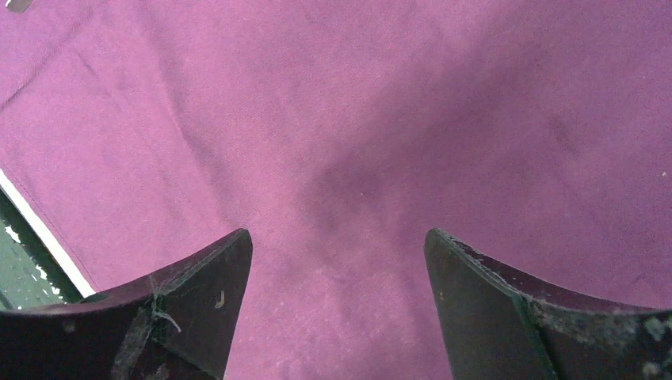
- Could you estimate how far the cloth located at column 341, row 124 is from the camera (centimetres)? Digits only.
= 19.7
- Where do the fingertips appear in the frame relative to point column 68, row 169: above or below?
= below
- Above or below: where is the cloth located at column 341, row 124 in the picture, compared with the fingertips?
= above
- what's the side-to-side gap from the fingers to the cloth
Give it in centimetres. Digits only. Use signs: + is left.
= -0.2
